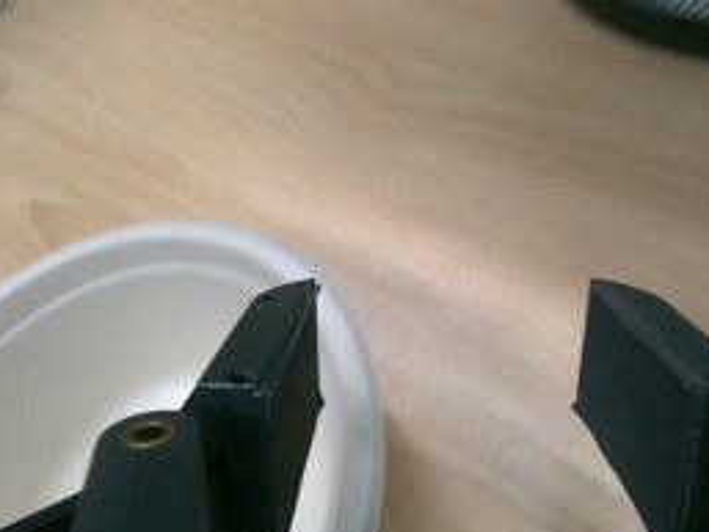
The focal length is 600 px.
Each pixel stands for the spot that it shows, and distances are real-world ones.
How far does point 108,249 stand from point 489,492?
0.384 ft

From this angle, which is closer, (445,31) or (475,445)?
(475,445)

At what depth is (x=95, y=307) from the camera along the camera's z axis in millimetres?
171

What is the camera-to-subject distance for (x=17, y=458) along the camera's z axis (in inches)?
6.68

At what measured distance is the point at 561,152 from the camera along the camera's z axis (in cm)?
19.3

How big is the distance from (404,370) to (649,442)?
9.6 centimetres

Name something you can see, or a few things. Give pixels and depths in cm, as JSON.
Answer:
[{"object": "bowl", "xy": [70, 370], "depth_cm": 17.5}]

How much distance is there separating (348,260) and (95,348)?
0.079m

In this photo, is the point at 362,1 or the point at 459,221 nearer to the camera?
the point at 459,221

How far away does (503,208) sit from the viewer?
0.616ft

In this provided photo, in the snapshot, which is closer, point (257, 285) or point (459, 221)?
point (257, 285)

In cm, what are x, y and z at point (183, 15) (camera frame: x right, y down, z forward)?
(-8.6, -12.8, 31.7)

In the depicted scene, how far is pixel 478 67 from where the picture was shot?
0.227m

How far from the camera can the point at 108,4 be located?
0.349 m

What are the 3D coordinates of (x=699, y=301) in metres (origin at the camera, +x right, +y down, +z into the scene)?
(0.092, 0.009, 0.152)

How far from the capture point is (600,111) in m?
0.198

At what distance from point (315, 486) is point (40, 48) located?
0.305 m

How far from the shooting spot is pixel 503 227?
0.183 metres
